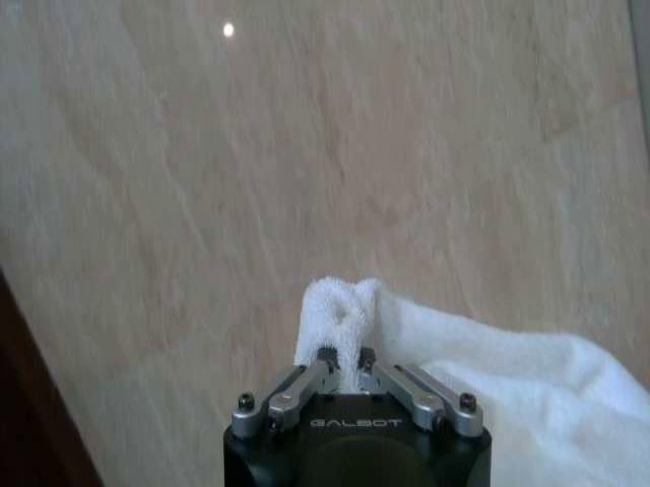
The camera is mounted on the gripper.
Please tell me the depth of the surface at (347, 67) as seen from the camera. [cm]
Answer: 26.5 centimetres, roughly.
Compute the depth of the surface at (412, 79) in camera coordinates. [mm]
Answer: Around 271 millimetres.
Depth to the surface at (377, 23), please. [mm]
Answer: Around 263 millimetres.
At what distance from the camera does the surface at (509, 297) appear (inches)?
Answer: Around 11.4 inches.
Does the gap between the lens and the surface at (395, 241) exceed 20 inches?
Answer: nope
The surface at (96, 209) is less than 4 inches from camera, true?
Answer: nope
